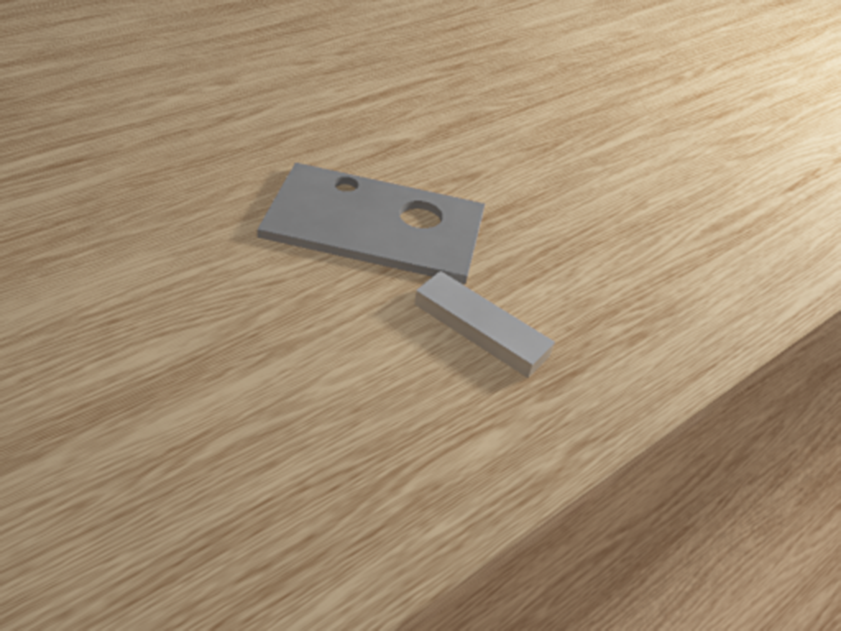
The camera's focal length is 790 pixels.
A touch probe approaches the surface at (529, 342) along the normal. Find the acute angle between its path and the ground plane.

about 90 degrees

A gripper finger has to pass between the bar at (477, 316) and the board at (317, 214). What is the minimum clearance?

about 9 millimeters

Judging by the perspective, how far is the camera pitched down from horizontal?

about 45 degrees

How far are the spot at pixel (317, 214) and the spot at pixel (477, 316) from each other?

about 180 millimeters

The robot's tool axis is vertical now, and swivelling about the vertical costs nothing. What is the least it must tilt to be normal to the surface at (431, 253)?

about 0 degrees

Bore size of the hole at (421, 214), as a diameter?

about 40 millimeters

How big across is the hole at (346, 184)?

about 24 millimeters

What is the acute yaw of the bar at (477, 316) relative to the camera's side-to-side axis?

about 39 degrees

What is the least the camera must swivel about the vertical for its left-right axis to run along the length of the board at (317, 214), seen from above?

about 12 degrees

